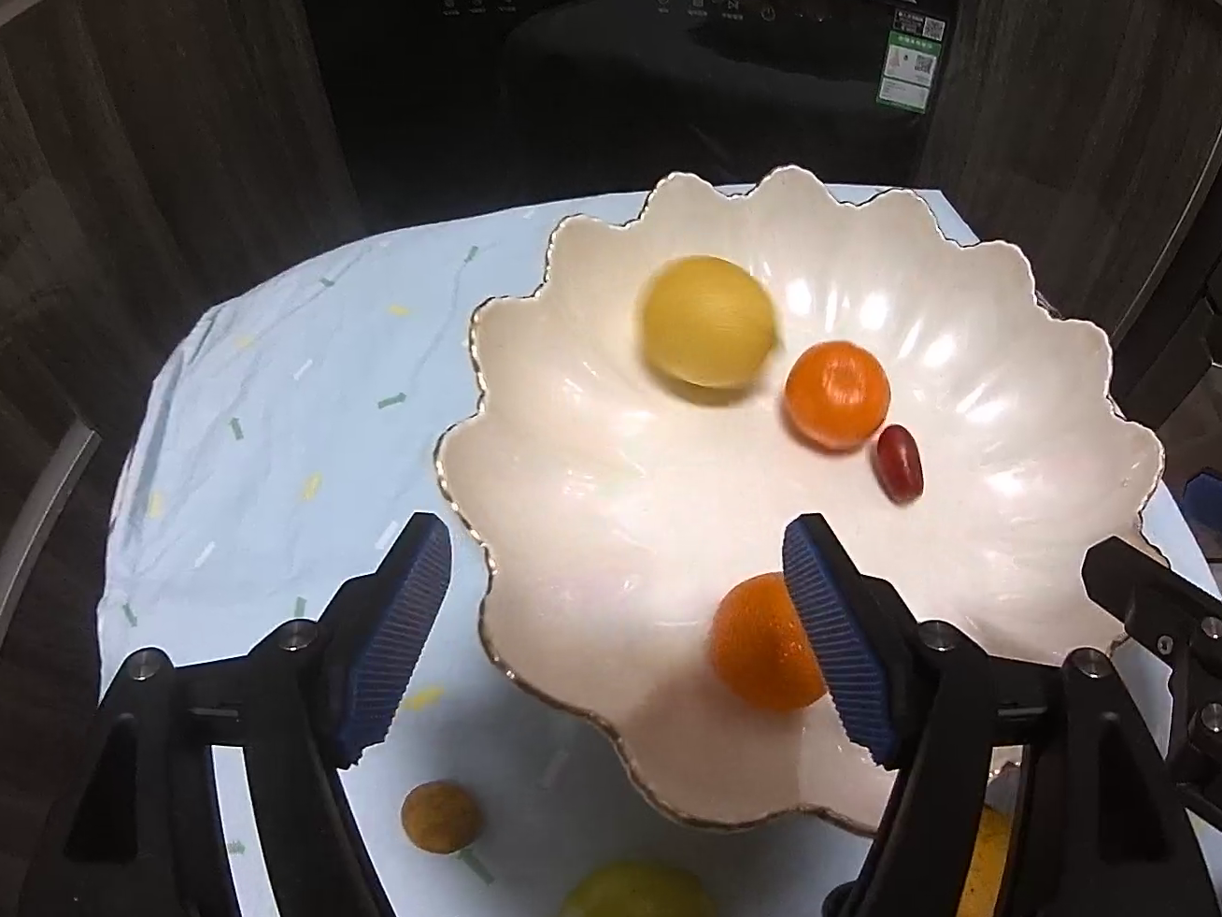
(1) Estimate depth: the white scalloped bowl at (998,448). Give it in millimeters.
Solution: The camera is separated from the white scalloped bowl at (998,448) by 225 mm.
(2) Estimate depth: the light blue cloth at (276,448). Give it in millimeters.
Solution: The camera is separated from the light blue cloth at (276,448) by 243 mm.
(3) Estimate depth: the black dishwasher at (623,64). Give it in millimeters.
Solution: The camera is separated from the black dishwasher at (623,64) by 428 mm.
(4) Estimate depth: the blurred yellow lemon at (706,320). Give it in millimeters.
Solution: The camera is separated from the blurred yellow lemon at (706,320) by 232 mm.
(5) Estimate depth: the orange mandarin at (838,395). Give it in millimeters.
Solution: The camera is separated from the orange mandarin at (838,395) by 220 mm.
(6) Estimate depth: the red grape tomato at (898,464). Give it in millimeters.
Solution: The camera is separated from the red grape tomato at (898,464) by 210 mm.
